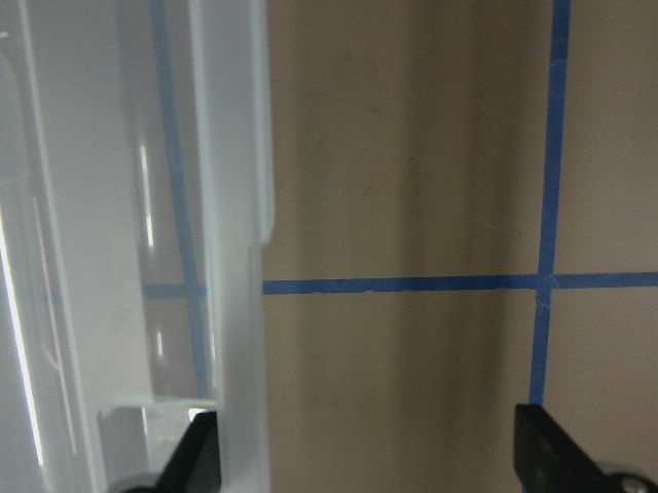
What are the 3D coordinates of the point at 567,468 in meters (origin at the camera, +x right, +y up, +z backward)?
(0.056, -0.053, -0.113)

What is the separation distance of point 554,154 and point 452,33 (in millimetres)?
96

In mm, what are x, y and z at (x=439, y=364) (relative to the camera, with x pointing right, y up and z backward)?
(76, -83, -335)

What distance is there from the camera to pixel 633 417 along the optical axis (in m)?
0.34

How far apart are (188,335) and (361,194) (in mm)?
157

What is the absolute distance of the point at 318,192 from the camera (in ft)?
1.02

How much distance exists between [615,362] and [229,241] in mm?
296

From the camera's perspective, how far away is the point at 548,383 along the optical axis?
33.3cm

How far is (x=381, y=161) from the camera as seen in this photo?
30.3cm

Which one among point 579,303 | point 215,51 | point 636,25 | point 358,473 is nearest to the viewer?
point 215,51

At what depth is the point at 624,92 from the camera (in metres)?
0.28

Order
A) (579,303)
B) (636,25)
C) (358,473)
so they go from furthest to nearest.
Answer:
(358,473), (579,303), (636,25)

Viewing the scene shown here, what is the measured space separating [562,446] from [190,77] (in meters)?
0.28

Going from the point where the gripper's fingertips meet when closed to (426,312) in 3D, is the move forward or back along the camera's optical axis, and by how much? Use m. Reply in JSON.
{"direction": "forward", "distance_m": 0.166}

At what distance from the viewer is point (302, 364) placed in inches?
13.49

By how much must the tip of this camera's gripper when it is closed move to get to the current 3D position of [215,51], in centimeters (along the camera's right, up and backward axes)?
(-5.2, 12.5, -0.5)

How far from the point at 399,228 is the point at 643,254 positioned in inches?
6.17

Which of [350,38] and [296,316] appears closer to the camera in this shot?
[350,38]

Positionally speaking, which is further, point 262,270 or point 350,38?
point 262,270

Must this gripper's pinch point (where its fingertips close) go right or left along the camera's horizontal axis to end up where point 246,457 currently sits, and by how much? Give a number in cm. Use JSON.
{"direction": "left", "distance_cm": 3.8}

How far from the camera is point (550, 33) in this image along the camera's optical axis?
277mm

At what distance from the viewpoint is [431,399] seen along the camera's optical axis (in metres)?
0.34

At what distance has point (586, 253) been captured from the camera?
308 mm

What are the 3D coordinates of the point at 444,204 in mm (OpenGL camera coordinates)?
(73, 27, -307)

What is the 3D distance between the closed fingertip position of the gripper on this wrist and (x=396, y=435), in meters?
0.21

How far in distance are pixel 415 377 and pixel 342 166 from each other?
0.515ft
